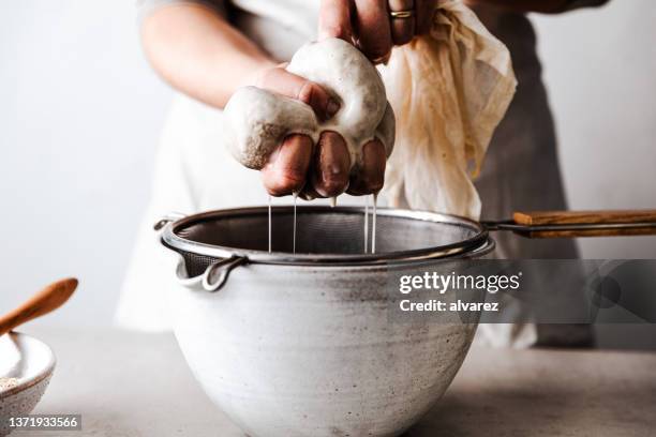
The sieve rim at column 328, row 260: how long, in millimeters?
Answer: 204 millimeters
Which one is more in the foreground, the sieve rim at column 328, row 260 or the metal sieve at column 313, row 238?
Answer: the sieve rim
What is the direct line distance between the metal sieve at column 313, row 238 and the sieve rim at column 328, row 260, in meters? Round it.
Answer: 0.22 meters
